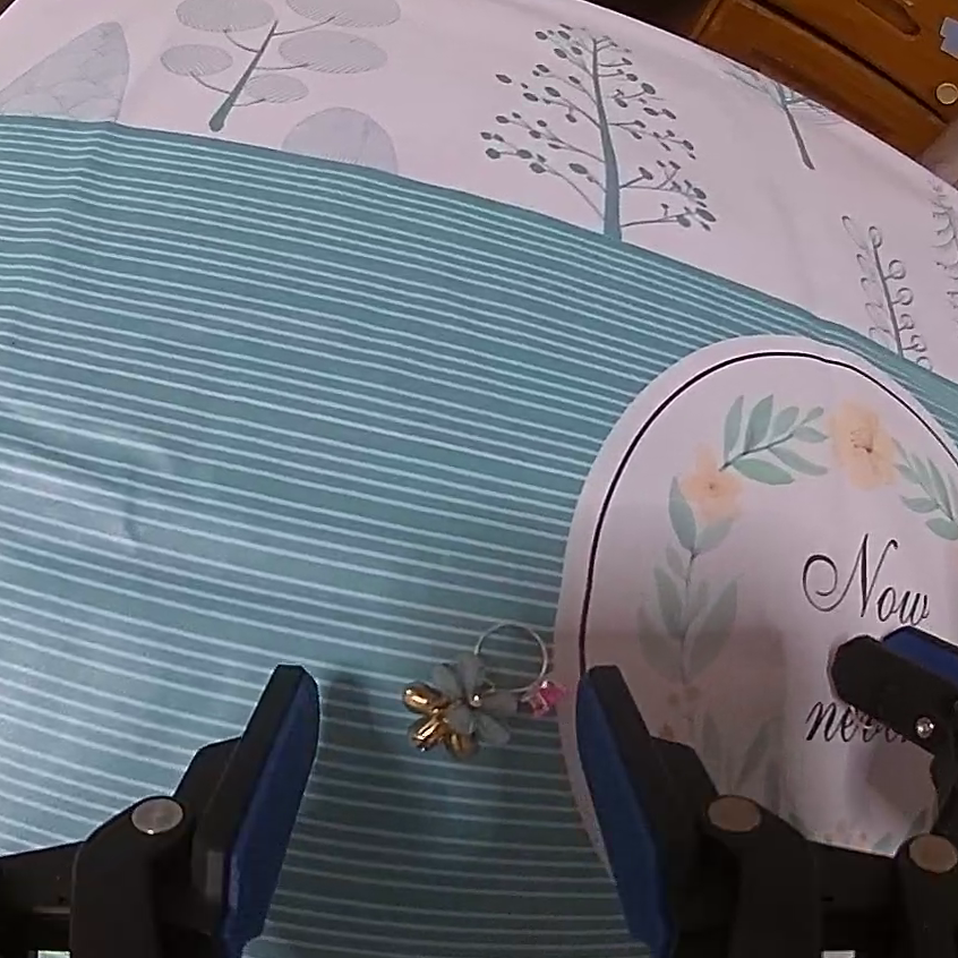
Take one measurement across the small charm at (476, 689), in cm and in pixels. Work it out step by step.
Physical size ≈ 2.1 cm
Opposite edges: (455, 660), (510, 738)
Size in the image = √((510 - 455)² + (738 - 660)²) = 95 px
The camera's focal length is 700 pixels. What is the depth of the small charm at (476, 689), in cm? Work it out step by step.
Depth = focal length · physical size / size in the image = 700 · 2.1 / 95 = 15.5 cm
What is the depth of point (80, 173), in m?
0.166
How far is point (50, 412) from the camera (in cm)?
14.4
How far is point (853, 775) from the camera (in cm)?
16.2
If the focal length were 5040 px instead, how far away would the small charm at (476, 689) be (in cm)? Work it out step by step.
Depth = focal length · physical size / size in the image = 5040 · 2.1 / 95 = 111.4 cm
